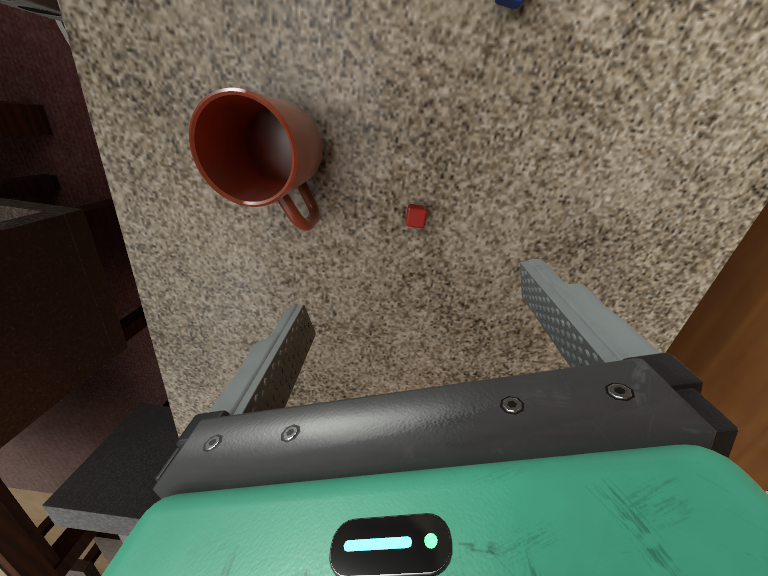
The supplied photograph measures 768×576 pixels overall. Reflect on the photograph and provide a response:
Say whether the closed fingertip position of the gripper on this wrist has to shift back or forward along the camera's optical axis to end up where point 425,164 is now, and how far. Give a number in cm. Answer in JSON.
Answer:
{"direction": "forward", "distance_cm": 14.7}

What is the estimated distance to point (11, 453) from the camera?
7.212ft

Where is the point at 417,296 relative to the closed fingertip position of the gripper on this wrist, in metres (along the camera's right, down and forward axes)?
(0.027, 0.004, 0.215)

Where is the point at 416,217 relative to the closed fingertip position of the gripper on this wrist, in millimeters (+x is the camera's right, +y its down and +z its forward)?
(19, -77, 151)

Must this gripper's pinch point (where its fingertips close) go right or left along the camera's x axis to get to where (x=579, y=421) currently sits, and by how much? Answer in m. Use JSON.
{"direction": "right", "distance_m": 0.023}

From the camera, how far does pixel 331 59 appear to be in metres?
0.277

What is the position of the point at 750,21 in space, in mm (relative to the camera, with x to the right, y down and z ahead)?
(288, -209, 248)

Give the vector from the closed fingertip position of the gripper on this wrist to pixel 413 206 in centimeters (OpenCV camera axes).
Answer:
(1.6, -8.8, 15.3)

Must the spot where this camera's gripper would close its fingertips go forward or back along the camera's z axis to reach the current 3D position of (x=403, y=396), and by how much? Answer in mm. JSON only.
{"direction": "back", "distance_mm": 88}

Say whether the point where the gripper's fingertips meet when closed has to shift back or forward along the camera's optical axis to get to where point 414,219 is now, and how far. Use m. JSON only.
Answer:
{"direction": "forward", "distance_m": 0.152}

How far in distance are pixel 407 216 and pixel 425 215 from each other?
0.059 feet

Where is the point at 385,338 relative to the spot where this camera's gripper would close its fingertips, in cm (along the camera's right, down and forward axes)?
(-1.2, 5.9, 24.6)

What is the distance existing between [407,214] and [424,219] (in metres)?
0.018

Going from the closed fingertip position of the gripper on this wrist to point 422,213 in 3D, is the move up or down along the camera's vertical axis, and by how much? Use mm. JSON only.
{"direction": "up", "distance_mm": 80}

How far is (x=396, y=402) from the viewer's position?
0.075m

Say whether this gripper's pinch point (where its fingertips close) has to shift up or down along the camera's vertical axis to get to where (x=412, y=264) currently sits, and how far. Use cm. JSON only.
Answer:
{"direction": "up", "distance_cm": 3.3}

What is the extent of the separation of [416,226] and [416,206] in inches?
0.79

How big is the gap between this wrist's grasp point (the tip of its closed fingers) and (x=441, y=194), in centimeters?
19.4

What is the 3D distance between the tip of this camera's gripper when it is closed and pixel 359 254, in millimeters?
204

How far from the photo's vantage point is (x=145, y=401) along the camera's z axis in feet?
6.107
